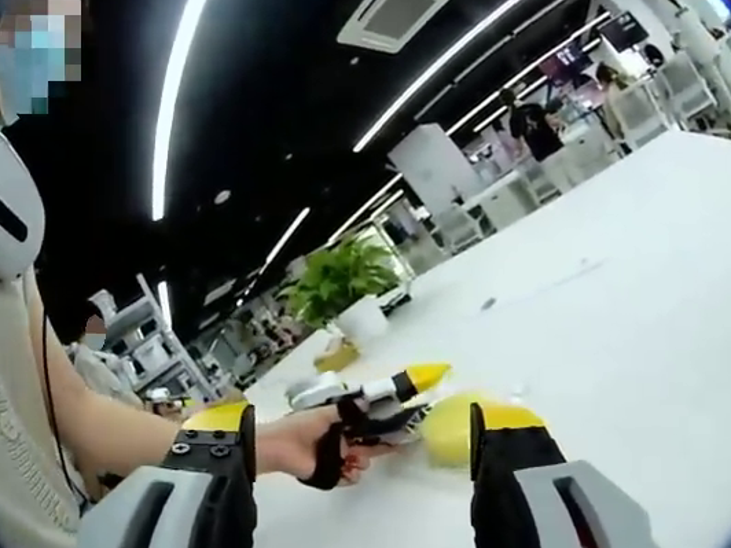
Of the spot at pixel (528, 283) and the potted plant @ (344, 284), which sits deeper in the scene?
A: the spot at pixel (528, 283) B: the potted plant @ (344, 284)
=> B
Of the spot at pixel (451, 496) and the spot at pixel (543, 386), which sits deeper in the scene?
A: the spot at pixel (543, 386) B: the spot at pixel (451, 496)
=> A
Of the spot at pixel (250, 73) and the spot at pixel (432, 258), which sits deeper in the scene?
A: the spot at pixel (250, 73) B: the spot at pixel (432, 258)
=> B
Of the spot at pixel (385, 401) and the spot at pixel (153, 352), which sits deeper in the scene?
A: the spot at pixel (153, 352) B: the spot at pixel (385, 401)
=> A
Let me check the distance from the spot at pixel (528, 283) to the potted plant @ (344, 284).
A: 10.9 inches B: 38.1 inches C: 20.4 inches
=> C
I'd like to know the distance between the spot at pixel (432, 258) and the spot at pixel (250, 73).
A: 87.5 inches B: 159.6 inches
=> B
